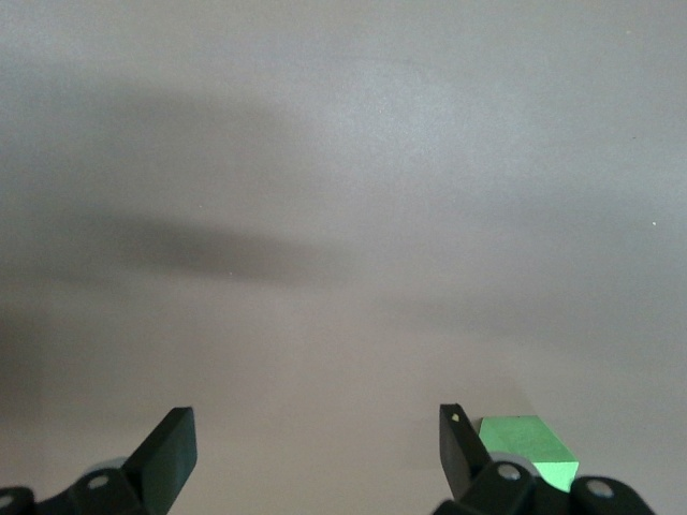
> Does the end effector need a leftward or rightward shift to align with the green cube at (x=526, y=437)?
Pretty sure it's right.
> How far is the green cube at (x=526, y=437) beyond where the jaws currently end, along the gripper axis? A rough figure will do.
8 in along the approach axis.
